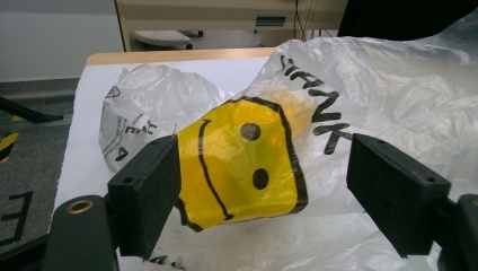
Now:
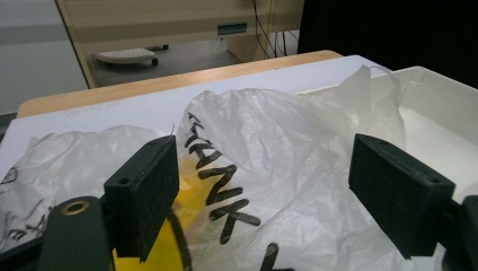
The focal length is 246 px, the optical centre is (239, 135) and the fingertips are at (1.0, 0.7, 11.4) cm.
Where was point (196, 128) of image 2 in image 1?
[293, 63]
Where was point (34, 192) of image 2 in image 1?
[136, 106]
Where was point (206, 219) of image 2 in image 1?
[310, 134]
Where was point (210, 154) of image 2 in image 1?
[313, 80]
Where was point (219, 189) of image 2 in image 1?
[322, 109]
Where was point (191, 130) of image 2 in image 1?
[288, 63]
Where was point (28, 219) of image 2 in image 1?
[135, 125]
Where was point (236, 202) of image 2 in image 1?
[336, 124]
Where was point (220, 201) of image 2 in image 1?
[322, 121]
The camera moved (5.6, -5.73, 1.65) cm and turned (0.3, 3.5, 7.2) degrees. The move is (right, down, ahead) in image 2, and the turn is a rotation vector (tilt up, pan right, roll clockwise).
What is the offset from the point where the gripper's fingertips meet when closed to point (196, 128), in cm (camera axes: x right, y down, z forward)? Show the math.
Match in image 1: (293, 63)
Lens distortion: small
Without the rotation = (293, 63) rotated by (-0.3, -3.5, -7.2) degrees = (268, 60)
Disparity in x = 268 - 196 = 72 px
Pixels from centre = 268 - 239 = 29 px
Depth = (focal length · move right - pixels from centre · move ahead) / disparity = (246 · 5.6 - 29 · 1.65) / 72 = (1377.6 - 47.85) / 72 = 1329.75 / 72 = 18.5 cm
Right of the camera = (x - centre x) · depth / focal length = (196 - 239) · 18.5 / 246 = -3.2 cm
Down from the camera = (y - centre y) · depth / focal length = (128 - 135) · 18.5 / 246 = -0.5 cm
Offset = (right, down, depth) - fingertips = (-3.2, -0.5, 18.5) - (1.0, 0.7, 11.4) = (-4.2, -1.2, 7.1) cm
Between the fingers? no
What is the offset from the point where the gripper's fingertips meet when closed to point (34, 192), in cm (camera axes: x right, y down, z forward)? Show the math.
Match in image 1: (136, 106)
Lens distortion: small
Without the rotation = (136, 106) rotated by (-0.3, -3.5, -7.2) degrees = (115, 121)
Disparity in x = 115 - 34 = 81 px
Pixels from centre = 115 - 239 = -124 px
Depth = (focal length · move right - pixels from centre · move ahead) / disparity = (246 · 5.6 - (-124) · 1.65) / 81 = (1377.6 - (-204.6)) / 81 = 1582.2 / 81 = 19.5 cm
Right of the camera ≈ -16.5 cm
Down from the camera ≈ 4.6 cm
Offset = (right, down, depth) - fingertips = (-16.5, 4.6, 19.5) - (1.0, 0.7, 11.4) = (-17.5, 3.9, 8.1) cm
Between the fingers? no
